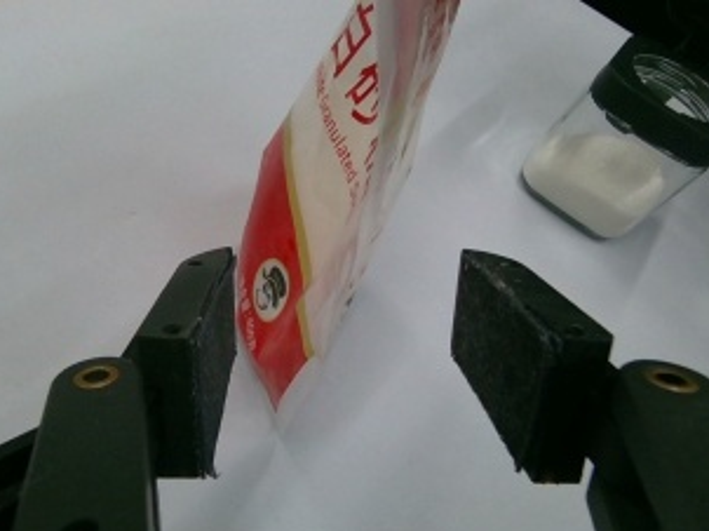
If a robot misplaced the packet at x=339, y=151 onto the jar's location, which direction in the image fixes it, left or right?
left
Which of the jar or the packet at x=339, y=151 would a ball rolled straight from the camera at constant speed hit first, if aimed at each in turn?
the packet
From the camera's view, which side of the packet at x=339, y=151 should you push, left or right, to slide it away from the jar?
right
